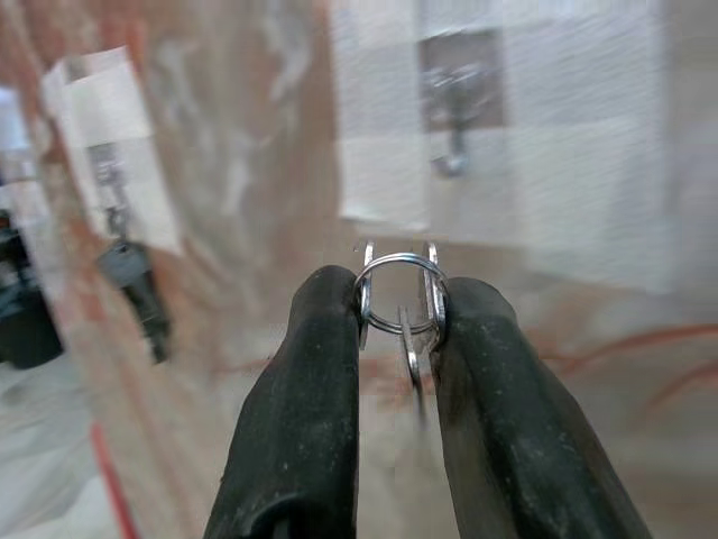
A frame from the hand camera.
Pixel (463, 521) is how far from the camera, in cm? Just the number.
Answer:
7.3
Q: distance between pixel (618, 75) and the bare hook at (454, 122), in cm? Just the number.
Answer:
4.2
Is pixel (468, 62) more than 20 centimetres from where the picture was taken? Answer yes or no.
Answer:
no
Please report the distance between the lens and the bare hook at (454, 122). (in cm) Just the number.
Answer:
12.8
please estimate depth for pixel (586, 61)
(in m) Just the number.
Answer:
0.105
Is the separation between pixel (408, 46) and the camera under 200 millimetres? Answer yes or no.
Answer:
yes
